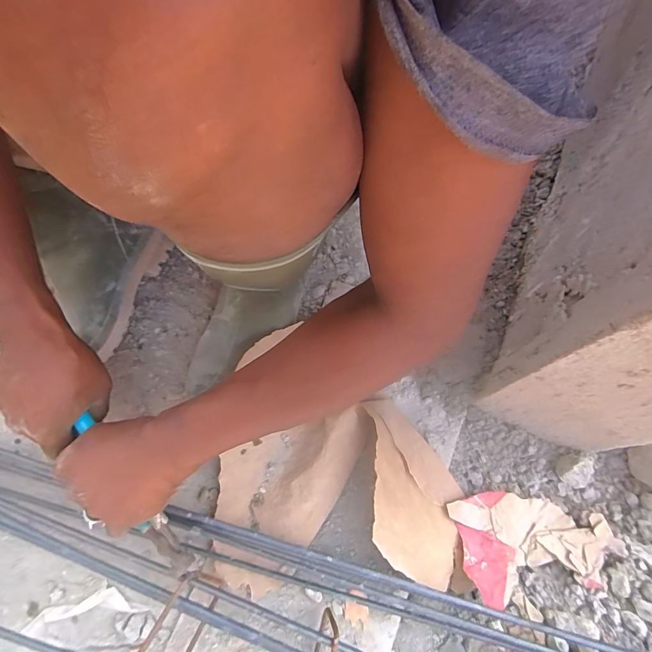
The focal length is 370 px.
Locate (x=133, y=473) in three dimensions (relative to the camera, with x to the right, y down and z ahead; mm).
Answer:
(-155, 119, 302)

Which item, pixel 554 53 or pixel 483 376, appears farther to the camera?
pixel 483 376

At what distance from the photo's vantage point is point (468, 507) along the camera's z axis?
407 mm

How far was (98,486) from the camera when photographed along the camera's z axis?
29.9cm

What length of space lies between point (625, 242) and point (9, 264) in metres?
0.460

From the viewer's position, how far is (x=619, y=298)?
0.776ft

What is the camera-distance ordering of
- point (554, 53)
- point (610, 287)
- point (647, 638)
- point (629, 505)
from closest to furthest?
point (554, 53) → point (610, 287) → point (647, 638) → point (629, 505)

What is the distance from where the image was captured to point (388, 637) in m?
0.374

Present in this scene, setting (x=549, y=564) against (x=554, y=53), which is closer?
(x=554, y=53)

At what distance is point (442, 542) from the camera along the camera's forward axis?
0.397 metres

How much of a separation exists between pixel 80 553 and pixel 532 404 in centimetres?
46.2

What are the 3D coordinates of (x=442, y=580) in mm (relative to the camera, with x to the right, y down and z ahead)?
(119, 259, 381)

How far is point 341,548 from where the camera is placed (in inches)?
15.94

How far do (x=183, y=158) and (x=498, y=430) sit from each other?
0.467m

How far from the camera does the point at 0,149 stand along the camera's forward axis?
297mm

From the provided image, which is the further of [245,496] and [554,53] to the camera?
[245,496]

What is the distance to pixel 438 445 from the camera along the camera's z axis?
1.415ft

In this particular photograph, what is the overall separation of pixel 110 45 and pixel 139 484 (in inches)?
12.43

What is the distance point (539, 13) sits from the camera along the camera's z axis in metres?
0.113

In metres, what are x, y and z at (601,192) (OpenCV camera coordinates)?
(0.237, -0.114, 0.322)

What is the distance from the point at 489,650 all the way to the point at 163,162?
1.631ft

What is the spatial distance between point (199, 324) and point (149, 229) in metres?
0.135

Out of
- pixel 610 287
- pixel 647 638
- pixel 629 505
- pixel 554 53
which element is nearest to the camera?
pixel 554 53
